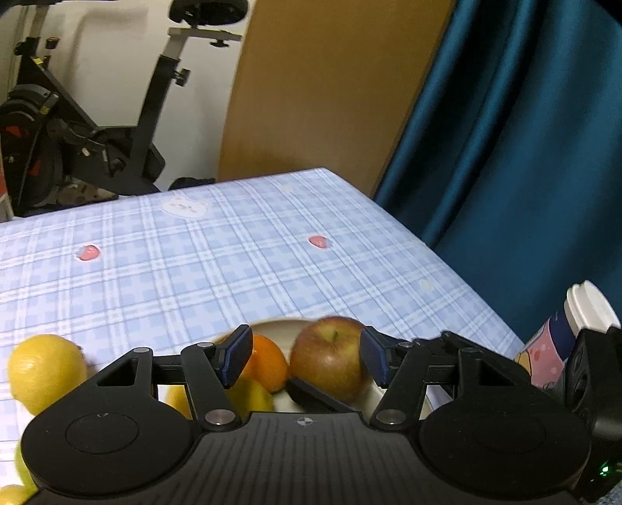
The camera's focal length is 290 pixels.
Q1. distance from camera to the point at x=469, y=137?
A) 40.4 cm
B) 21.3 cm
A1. A

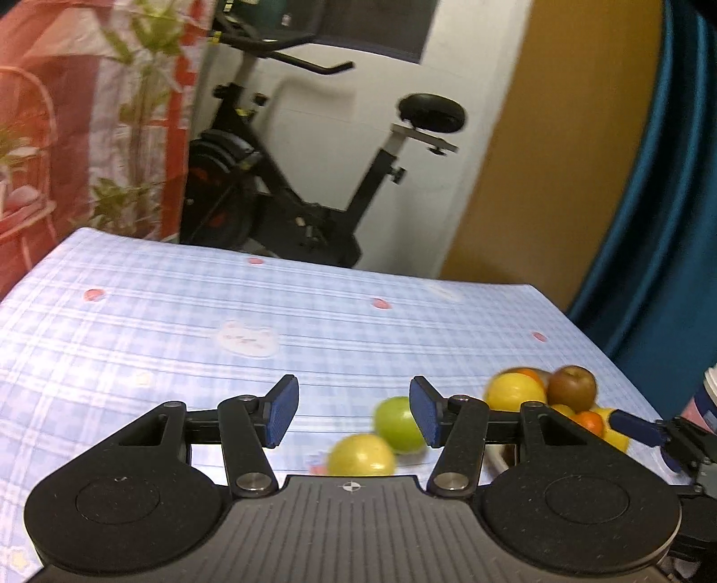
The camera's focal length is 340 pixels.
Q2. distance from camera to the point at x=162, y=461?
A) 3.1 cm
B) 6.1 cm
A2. B

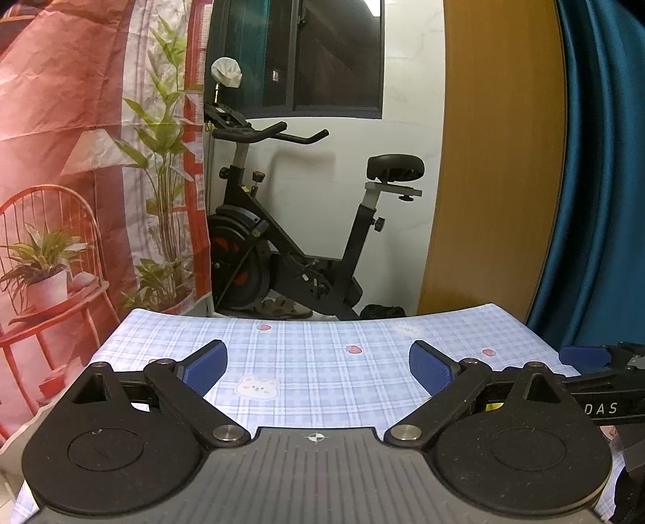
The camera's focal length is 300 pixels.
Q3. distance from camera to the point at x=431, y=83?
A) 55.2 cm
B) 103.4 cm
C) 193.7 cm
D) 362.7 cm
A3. B

